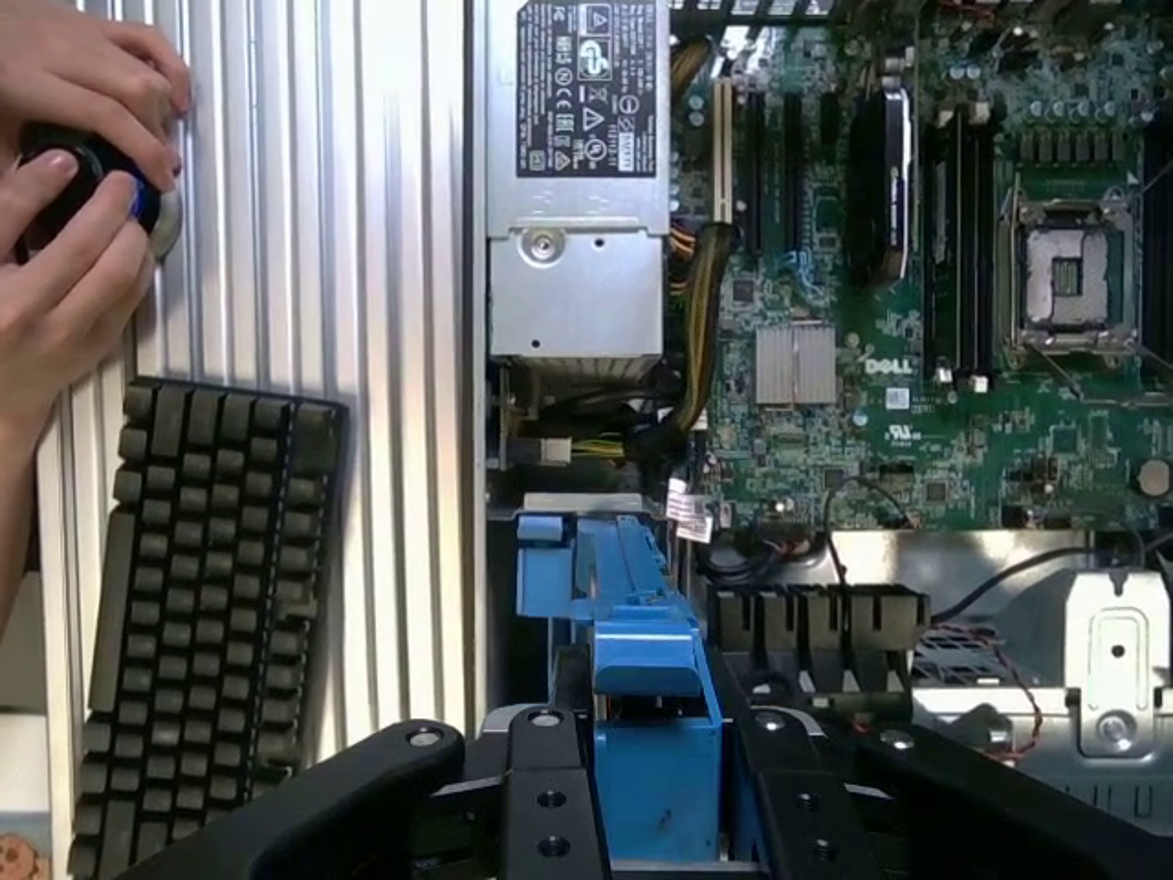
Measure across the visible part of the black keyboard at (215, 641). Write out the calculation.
True size ≈ 11.8 cm
Endpoints: (98, 626), (307, 654)
Apparent size = √((307 − 98)² + (654 − 626)²) = 211 px
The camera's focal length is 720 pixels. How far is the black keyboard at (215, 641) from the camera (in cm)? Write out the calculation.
Depth = focal length × true size / apparent size = 720 × 11.8 / 211 = 40.3 cm
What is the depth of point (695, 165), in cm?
40.3
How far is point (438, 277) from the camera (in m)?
0.433
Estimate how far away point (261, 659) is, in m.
0.406
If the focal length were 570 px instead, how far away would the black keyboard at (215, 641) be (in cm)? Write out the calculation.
Depth = focal length × true size / apparent size = 570 × 11.8 / 211 = 31.9 cm
